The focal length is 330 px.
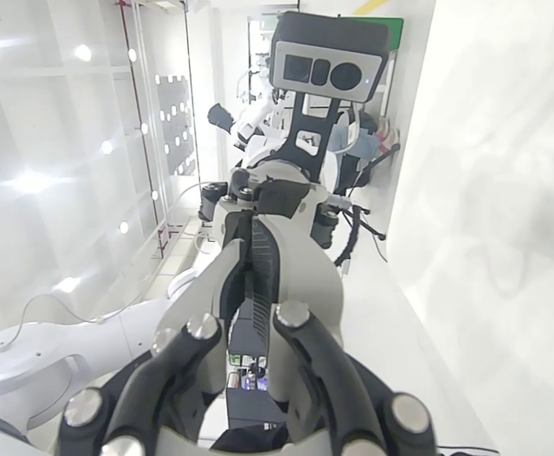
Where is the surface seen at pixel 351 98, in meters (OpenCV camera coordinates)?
(0.044, -0.078, 0.202)

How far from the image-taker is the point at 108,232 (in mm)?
5911

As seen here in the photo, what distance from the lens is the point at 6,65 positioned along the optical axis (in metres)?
4.097

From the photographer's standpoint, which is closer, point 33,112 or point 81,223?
point 33,112

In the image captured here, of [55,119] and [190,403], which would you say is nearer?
[190,403]

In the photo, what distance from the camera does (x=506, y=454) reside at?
0.867ft

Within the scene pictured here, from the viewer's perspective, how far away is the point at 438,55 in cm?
40.6

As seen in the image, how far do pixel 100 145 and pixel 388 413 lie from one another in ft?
21.899

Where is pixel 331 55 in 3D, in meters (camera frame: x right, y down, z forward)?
(0.029, -0.096, 0.186)

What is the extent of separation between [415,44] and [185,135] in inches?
225.82

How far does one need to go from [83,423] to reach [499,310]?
30.8 cm

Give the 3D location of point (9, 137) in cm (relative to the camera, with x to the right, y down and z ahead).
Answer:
(-371.9, -124.9, 411.6)

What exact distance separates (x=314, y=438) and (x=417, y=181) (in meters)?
0.429

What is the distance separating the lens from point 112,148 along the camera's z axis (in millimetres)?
5865

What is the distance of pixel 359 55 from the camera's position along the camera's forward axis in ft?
0.601

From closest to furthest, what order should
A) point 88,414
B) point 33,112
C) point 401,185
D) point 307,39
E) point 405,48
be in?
point 88,414 < point 307,39 < point 401,185 < point 405,48 < point 33,112

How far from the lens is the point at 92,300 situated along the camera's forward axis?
547.8 centimetres

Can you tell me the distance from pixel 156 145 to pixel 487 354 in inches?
294.69

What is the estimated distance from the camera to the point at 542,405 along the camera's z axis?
23.3cm

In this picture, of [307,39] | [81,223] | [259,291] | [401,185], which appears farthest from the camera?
[81,223]

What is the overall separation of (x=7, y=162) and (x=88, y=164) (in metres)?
1.314

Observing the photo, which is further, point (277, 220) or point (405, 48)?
point (405, 48)

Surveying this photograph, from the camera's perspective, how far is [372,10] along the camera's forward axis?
3.120 meters
